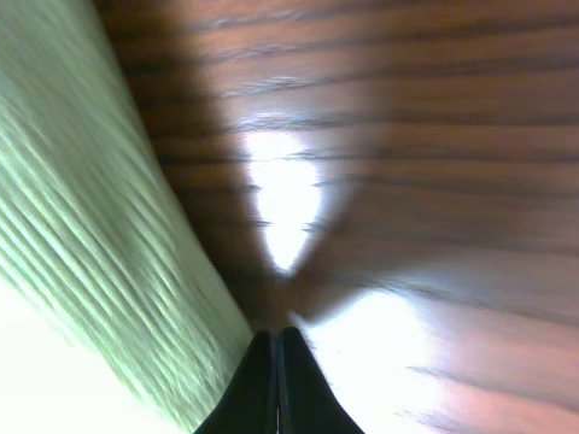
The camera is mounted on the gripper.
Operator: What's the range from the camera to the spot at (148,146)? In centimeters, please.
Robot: 8.6 centimeters.
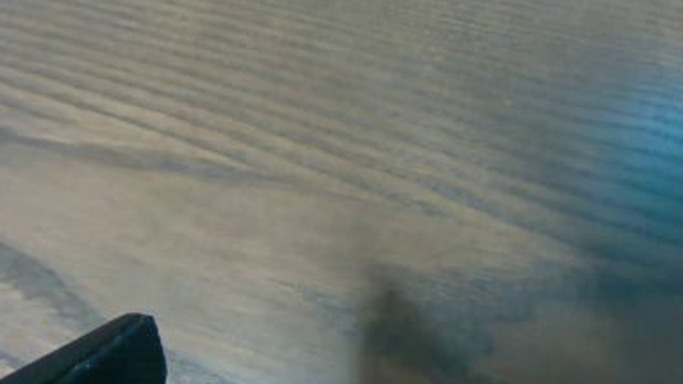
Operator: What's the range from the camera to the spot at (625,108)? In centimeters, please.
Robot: 19.4 centimeters.
